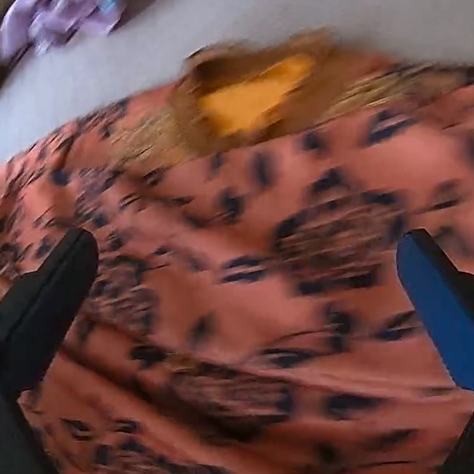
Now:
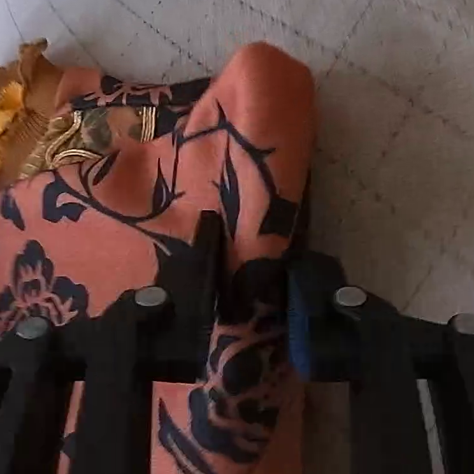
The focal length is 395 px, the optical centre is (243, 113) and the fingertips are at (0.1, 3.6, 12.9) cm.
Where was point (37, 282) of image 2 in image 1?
[344, 200]
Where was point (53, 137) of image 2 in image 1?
[361, 92]
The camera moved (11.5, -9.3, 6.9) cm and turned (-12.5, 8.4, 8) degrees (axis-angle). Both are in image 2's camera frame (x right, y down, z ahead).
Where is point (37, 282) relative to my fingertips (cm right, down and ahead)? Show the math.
In image 1: (344, 200)
Lens distortion: too large to triangulate
Estimated depth ≈ 14.6 cm
Right of the camera ≈ -9.1 cm
Down from the camera ≈ 7.5 cm
From the fingertips = (right, down, depth) − fingertips = (-9.1, 7.5, 14.6) − (0.1, 3.6, 12.9) = (-9.2, 3.9, 1.7) cm
Is that point where the fingertips would close? no
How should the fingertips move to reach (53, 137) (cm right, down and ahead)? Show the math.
In image 1: (361, 92)
Lens distortion: too large to triangulate
Estimated depth ≈ 18.1 cm
Right of the camera ≈ -9.5 cm
Down from the camera ≈ 1.2 cm
From the fingertips = (right, down, depth) − fingertips = (-9.5, 1.2, 18.1) − (0.1, 3.6, 12.9) = (-9.6, -2.4, 5.2) cm
Is that point where the fingertips would close? no
